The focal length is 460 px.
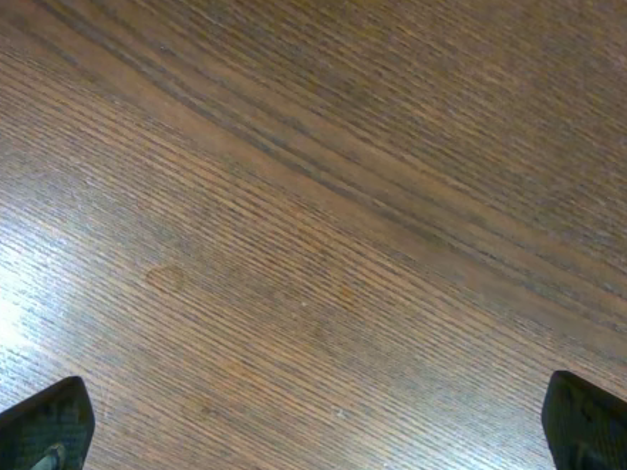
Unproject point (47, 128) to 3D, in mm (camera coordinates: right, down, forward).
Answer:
(-93, -37, 163)

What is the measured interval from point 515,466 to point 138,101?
191mm

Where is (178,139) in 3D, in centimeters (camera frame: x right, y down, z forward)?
(-4.7, -3.3, 16.1)

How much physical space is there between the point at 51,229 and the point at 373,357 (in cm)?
12.6

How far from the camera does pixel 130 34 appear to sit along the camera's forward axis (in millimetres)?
157

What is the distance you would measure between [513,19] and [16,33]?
0.549ft

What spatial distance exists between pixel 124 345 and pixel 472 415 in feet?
0.435

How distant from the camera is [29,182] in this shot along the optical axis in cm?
16.6

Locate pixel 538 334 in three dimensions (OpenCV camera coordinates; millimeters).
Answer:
(80, 36, 163)

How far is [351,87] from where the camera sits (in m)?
0.155

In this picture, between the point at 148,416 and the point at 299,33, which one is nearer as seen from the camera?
the point at 299,33

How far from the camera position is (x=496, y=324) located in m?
0.163

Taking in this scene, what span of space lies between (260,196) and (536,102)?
3.86 inches

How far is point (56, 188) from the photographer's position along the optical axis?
0.545 feet

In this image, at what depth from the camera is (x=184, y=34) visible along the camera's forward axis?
155 millimetres

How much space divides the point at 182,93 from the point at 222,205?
0.040 metres

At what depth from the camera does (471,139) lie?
154 mm

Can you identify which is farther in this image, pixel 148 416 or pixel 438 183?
pixel 148 416

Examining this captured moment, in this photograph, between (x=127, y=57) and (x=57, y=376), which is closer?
(x=127, y=57)

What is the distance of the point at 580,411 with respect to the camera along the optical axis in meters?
0.081

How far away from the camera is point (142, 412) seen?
0.178 metres
